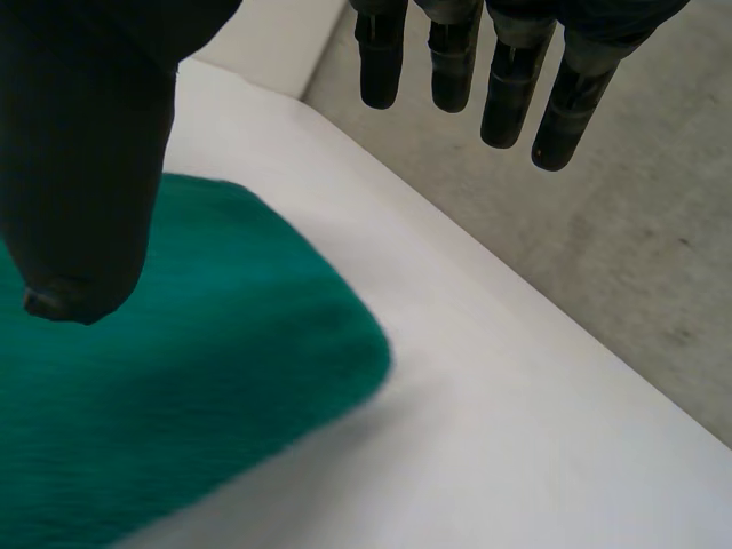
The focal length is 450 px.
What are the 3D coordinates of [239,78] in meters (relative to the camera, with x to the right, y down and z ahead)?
(-0.214, -0.337, 0.786)

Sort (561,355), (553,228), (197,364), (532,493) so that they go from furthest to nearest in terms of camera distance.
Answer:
(553,228) > (561,355) > (532,493) > (197,364)

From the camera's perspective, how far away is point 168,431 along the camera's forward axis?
0.599ft

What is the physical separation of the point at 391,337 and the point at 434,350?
41 mm

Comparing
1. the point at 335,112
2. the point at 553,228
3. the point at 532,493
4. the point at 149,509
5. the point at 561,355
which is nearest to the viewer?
the point at 149,509

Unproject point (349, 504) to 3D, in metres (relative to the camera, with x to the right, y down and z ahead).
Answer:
(-0.006, 0.105, 0.202)

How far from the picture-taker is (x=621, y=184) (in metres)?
0.604

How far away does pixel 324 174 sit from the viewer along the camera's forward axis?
57.7 cm

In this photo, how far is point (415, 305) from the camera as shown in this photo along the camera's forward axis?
1.305ft

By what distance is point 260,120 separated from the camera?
62.6cm

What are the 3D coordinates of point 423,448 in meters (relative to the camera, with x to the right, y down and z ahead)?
(0.035, 0.102, 0.256)

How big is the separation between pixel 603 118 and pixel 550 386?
15.94 inches

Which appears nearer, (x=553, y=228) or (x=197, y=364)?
(x=197, y=364)

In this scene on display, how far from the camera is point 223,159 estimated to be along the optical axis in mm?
447

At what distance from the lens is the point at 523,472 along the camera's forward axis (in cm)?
28.5

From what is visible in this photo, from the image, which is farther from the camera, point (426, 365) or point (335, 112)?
point (335, 112)

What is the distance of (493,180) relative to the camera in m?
0.711

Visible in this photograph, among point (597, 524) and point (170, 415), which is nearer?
point (170, 415)

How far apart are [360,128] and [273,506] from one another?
2.524ft

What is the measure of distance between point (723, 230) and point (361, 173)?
0.474 m

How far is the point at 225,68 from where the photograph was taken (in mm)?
764

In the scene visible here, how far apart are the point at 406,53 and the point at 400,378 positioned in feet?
2.199

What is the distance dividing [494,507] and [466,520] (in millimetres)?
28
